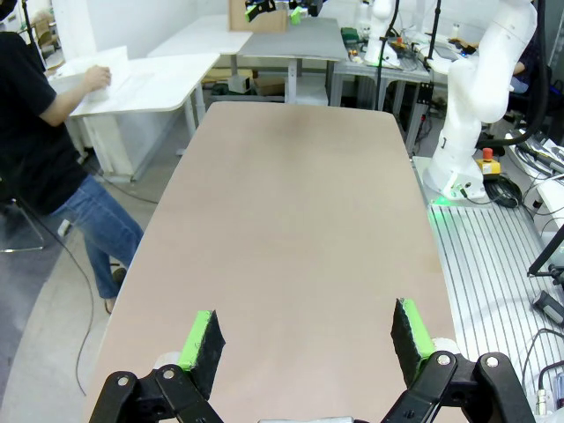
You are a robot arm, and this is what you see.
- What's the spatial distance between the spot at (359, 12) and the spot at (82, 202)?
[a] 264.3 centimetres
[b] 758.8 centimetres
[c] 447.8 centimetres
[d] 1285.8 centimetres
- [a]
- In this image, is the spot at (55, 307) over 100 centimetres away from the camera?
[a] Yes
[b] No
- [a]
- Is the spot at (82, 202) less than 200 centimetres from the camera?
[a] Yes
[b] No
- [a]
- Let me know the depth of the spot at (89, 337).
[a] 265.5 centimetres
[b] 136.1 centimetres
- [b]
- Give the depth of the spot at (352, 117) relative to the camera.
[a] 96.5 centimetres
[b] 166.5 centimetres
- [a]
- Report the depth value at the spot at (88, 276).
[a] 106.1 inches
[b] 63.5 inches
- [b]
